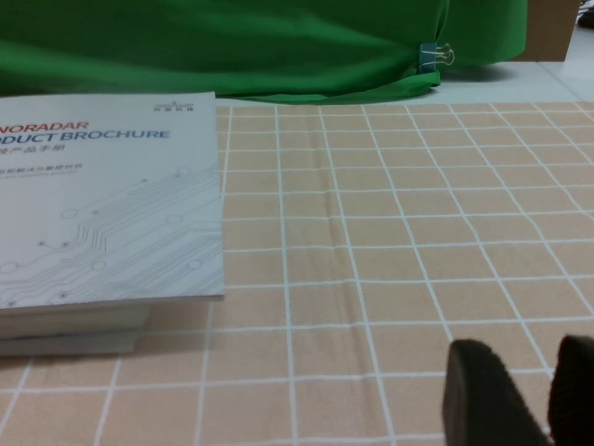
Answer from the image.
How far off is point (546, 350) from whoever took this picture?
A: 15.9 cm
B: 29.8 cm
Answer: B
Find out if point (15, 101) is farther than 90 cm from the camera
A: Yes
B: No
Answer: B
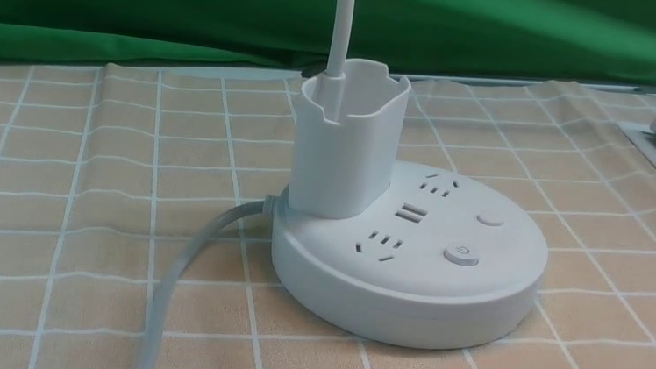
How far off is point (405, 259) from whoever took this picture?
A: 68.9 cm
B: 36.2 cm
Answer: B
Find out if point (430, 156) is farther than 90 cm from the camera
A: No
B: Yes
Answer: A
